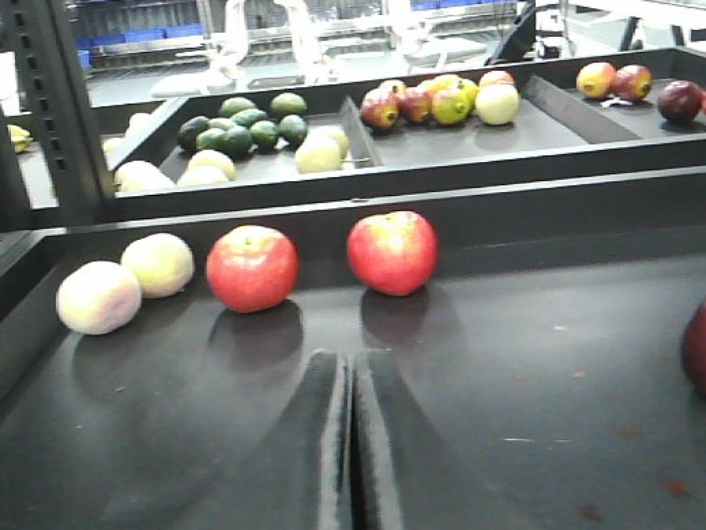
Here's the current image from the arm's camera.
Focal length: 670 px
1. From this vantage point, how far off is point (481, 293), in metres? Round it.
0.74 metres
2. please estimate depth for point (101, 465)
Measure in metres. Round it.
0.54 metres
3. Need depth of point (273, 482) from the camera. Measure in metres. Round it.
0.08 metres
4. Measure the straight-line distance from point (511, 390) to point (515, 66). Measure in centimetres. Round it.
115 centimetres
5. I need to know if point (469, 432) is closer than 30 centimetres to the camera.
no
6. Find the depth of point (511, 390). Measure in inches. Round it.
23 inches
